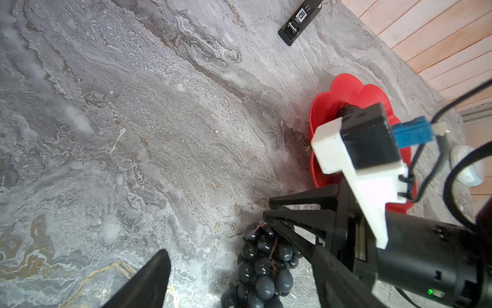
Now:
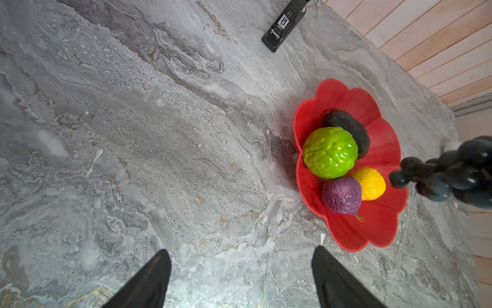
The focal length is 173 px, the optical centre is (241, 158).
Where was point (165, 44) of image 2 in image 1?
[186, 30]
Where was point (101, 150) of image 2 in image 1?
[124, 129]
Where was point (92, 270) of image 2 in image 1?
[113, 244]
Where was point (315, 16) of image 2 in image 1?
[330, 13]
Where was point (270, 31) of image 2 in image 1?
[288, 24]
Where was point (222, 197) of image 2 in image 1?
[236, 183]
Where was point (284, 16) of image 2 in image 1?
[302, 10]
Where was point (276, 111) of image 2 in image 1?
[290, 103]
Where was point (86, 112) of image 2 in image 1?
[111, 92]
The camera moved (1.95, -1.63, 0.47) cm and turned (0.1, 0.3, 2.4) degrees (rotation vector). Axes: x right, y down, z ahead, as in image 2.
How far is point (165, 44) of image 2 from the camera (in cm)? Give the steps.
Same point in image 1: (186, 30)
Lens distortion: small, but non-square pixels can throw off triangulation
Estimated depth ≈ 23.8 cm
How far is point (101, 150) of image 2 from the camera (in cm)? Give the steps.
Same point in image 1: (124, 129)
Lens distortion: small
With the camera's turn undone = (124, 129) rotated by (-0.1, -0.3, -2.4) degrees = (122, 134)
Shift in x = 122 − 101 = 21 px
Pixels from centre = 122 − 241 = -119 px
Depth = (focal length × move right − pixels from centre × move ahead) / shift = (173 × 1.95 − (-119) × 0.47) / 21 = (337.35 − (-55.93)) / 21 = 393.28 / 21 = 18.7 cm
